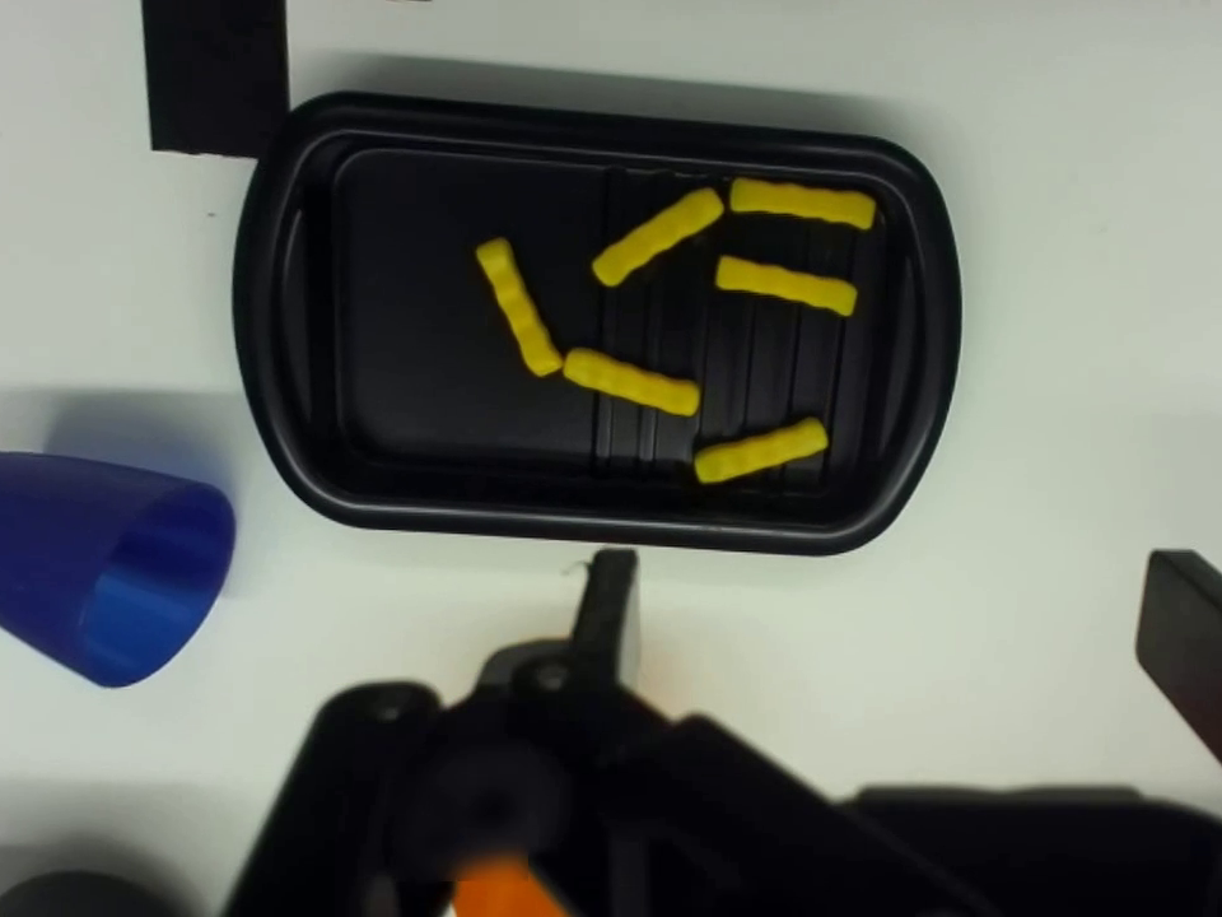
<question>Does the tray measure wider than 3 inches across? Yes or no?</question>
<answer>Yes.</answer>
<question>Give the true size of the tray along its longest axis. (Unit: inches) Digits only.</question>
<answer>10.3</answer>
